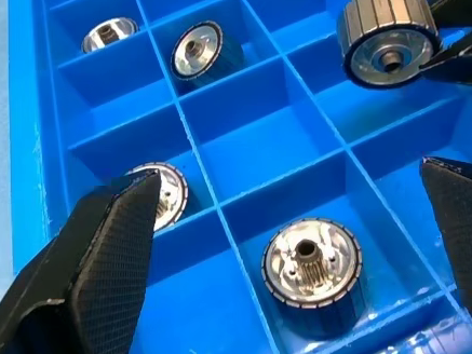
### Edge to edge, how wide is the roller?
I'd put it at 3.3 cm.

